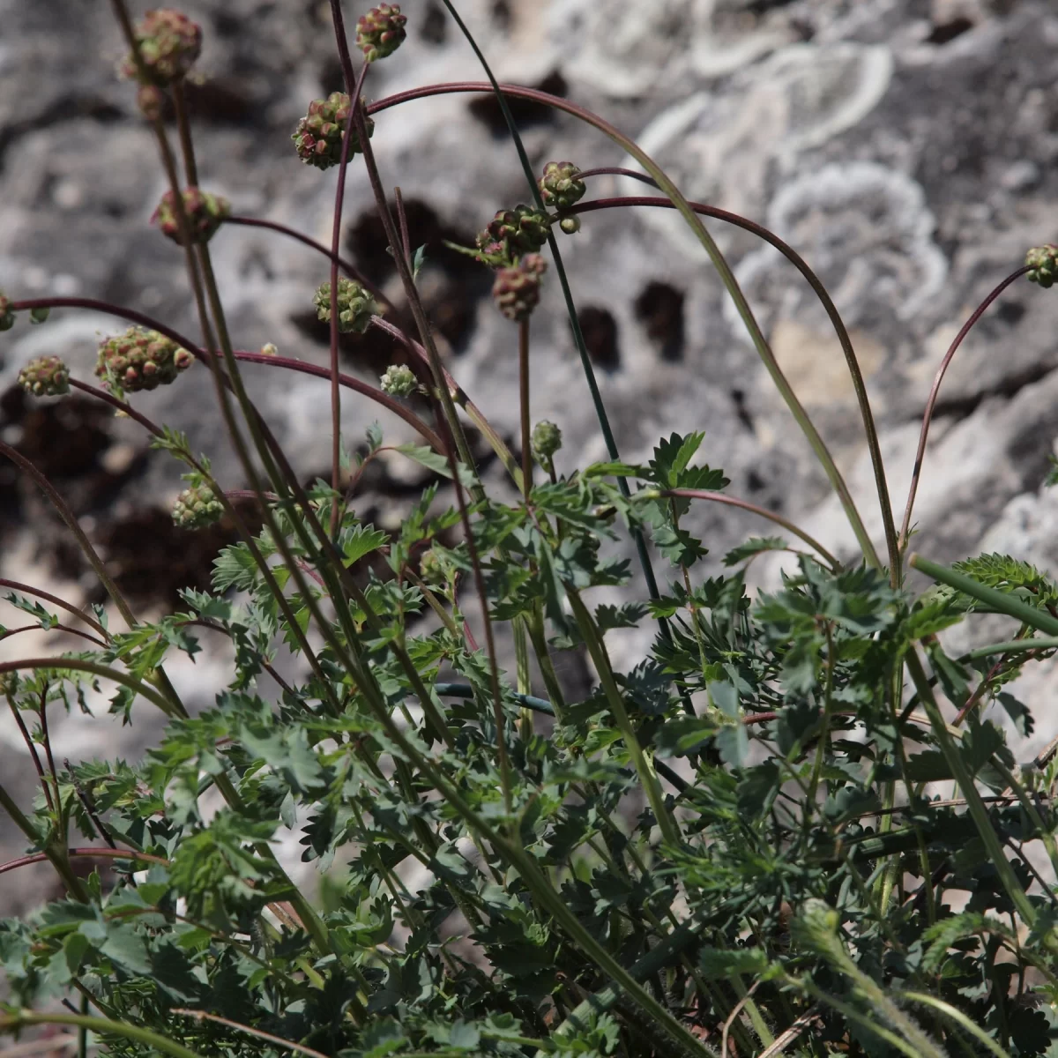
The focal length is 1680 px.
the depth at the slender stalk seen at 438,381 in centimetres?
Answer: 22.6
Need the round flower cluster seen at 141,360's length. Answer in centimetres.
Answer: 1.2
